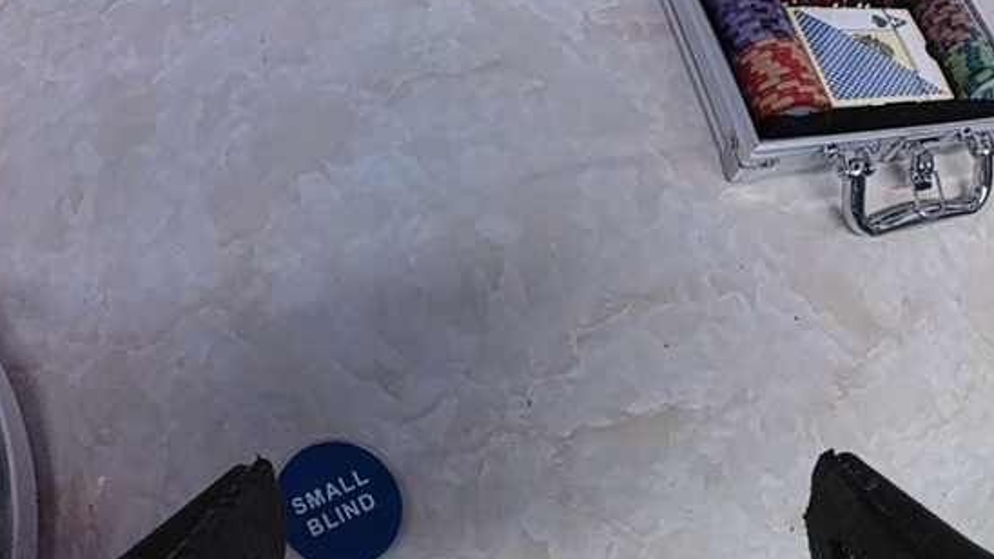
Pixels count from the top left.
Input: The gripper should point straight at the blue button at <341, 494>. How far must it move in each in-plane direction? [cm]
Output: Translate 7.2 centimeters left and 10.7 centimeters down.
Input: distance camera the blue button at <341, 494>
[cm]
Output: Somewhere near 21.0 centimeters.
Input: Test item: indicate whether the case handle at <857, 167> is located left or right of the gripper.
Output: Right for the case handle at <857, 167>.
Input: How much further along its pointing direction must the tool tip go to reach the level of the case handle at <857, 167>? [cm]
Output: 18.2 centimeters.
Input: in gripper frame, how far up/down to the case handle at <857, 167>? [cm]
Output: Move 2.4 centimeters down.
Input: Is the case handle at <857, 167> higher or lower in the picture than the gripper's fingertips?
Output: In the picture, the case handle at <857, 167> appears higher than the gripper's fingertips.
